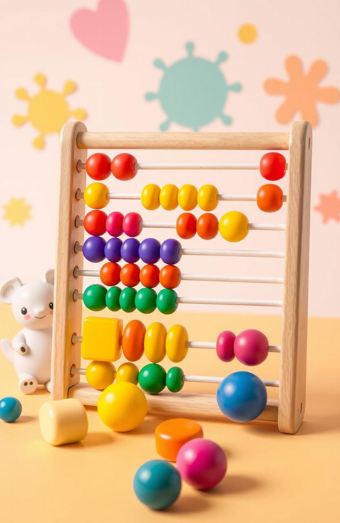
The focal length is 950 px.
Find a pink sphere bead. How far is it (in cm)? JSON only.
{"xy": [201, 463], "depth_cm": 64.2}
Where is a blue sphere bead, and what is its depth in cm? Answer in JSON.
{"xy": [241, 396], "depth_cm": 72.8}
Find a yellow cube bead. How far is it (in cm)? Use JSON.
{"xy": [102, 339], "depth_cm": 80.4}
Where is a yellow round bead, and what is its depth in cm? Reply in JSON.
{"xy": [122, 406], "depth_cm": 73.4}
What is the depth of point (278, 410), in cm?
75.8
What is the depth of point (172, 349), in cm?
78.5
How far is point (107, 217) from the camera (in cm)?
81.3
